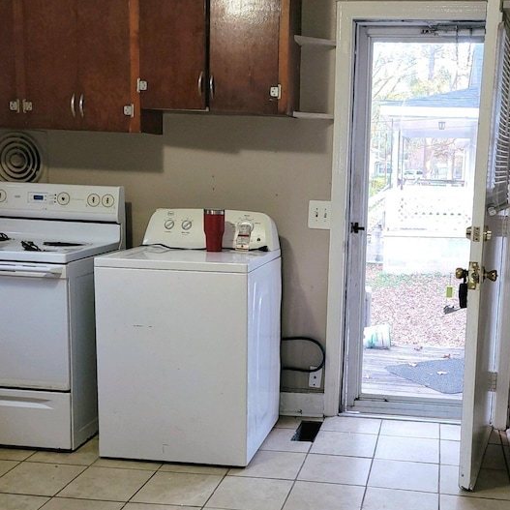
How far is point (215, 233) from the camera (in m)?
3.55
